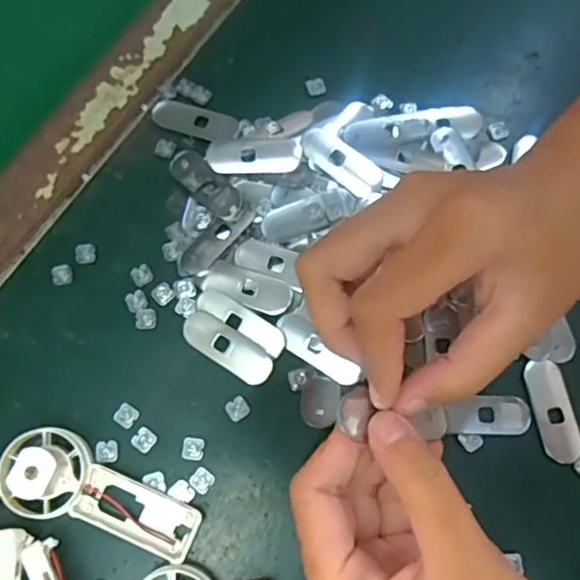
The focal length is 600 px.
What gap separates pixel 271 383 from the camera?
0.298 metres

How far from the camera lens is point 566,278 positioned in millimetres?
211

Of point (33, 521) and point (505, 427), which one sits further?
point (505, 427)

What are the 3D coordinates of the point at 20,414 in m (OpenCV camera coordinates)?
(-0.131, 0.060, 0.288)

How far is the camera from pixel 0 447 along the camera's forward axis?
0.920ft

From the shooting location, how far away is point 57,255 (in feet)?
1.025

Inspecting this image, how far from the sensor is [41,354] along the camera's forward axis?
29.9cm

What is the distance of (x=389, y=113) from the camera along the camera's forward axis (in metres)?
0.344

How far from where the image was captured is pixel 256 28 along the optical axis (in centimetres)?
36.0

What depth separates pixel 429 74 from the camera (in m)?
0.351

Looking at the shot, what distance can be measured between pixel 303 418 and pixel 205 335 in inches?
2.53

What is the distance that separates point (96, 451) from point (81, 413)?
2.1cm

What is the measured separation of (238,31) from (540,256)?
23.9cm

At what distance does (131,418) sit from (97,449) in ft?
0.069

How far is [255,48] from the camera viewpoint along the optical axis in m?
0.356

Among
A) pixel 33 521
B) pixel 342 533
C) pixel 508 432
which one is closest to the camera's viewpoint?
pixel 342 533

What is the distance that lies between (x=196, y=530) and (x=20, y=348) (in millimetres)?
126

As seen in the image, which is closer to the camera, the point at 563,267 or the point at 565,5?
the point at 563,267

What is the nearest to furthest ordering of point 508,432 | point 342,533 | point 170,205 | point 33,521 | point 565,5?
point 342,533 → point 33,521 → point 508,432 → point 170,205 → point 565,5

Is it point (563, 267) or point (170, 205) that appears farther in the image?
point (170, 205)

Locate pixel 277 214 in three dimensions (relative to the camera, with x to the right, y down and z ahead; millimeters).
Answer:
(-7, -40, 314)

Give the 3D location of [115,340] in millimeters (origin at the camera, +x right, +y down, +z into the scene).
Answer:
(-89, 26, 302)

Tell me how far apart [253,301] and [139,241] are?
0.228 ft
